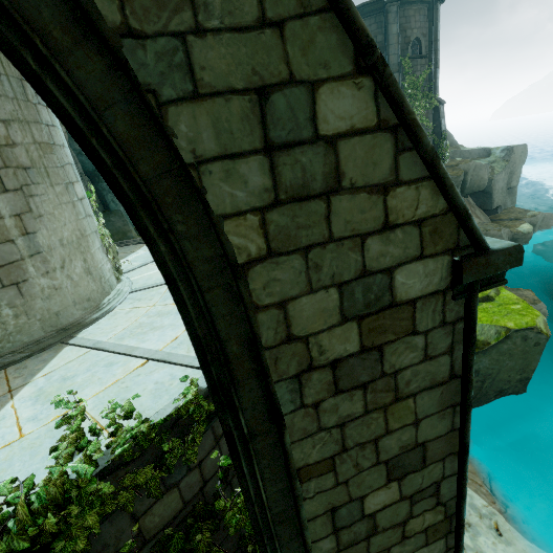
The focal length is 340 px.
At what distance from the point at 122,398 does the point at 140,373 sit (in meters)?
0.54

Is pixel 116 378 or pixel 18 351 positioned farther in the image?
pixel 18 351

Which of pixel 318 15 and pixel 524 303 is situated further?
pixel 524 303

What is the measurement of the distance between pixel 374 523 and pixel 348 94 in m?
3.64

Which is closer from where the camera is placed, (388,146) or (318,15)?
(318,15)

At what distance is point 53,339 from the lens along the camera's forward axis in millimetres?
6613

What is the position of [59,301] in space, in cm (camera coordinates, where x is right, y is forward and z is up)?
(-437, 688, -51)

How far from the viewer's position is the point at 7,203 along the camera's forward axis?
241 inches

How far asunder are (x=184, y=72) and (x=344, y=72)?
33.4 inches

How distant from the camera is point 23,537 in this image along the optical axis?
269 cm

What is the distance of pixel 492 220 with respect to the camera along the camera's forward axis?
75.6ft

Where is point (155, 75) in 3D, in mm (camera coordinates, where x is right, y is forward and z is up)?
(-568, 1631, 944)

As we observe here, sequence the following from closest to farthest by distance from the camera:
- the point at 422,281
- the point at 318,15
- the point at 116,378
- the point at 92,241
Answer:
1. the point at 318,15
2. the point at 422,281
3. the point at 116,378
4. the point at 92,241

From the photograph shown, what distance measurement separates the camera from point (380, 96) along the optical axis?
1.96m

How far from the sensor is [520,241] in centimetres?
2023

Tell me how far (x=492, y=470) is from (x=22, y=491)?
9377 millimetres

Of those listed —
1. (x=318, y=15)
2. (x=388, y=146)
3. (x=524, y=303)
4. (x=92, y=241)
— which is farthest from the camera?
(x=524, y=303)

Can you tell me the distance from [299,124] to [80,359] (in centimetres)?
575

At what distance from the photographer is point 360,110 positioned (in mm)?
1947

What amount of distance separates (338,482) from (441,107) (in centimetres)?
2548

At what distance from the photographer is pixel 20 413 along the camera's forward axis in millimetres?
4677

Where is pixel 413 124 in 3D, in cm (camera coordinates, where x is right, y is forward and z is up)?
(82, 202, 91)

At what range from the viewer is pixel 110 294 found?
8262mm
